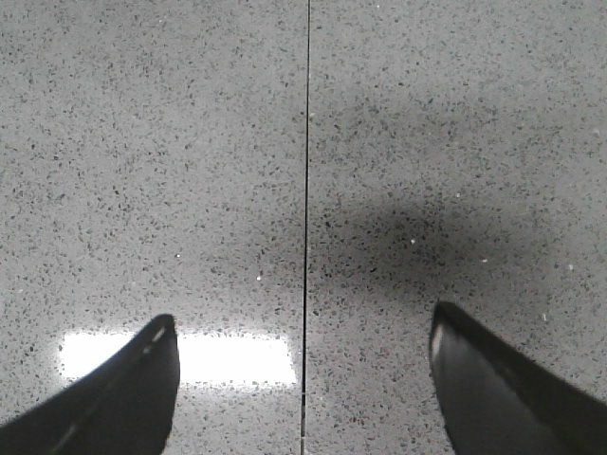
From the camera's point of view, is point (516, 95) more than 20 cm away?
Yes.
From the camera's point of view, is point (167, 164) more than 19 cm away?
Yes.
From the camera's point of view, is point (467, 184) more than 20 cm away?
Yes.
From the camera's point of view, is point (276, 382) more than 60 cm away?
No.
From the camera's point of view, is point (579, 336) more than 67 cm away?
No.
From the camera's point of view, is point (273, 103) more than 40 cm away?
No.
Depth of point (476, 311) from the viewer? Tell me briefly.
It's roughly 29.0 cm from the lens.
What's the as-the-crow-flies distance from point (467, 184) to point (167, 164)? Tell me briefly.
Approximately 19.1 cm.
